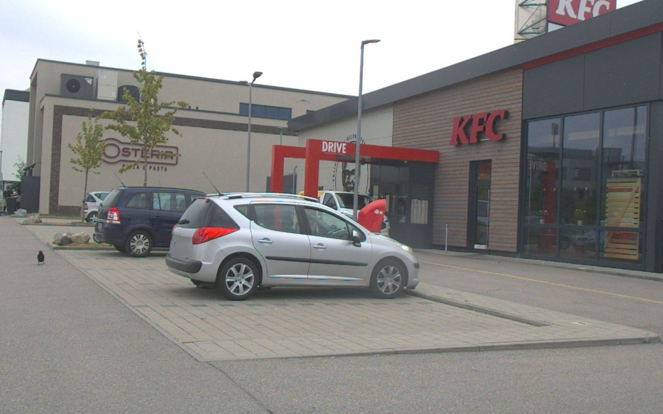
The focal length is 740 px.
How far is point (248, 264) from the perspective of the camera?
10.8 meters

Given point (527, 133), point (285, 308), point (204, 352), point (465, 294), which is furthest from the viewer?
point (527, 133)

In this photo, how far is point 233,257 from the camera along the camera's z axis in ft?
35.0

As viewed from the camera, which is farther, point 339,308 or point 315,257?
point 315,257

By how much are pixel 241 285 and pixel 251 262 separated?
0.37m

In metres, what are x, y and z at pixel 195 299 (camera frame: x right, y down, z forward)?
(-1.94, 1.26, 10.48)

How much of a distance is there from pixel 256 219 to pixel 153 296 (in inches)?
71.7

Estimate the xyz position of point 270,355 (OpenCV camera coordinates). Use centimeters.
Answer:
(-56, 130, 680)

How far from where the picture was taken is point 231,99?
5250 cm

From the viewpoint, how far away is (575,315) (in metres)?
10.2

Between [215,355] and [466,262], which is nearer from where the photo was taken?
[215,355]

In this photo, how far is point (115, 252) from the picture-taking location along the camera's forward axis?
18.5m

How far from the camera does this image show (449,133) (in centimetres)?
2649

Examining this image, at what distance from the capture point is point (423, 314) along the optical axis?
1022cm

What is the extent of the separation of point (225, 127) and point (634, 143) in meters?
28.8

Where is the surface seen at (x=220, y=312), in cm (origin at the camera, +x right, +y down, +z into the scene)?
(-144, 130, 952)

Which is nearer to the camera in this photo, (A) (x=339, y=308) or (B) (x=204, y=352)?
(B) (x=204, y=352)

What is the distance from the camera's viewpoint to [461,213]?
25704 millimetres

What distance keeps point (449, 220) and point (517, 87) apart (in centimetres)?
532

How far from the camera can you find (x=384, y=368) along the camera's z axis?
260 inches

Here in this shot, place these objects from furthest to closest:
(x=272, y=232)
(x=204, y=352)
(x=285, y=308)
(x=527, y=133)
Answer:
(x=527, y=133), (x=272, y=232), (x=285, y=308), (x=204, y=352)

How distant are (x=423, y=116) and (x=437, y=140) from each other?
4.79 ft

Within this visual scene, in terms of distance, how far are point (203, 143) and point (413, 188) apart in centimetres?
2280
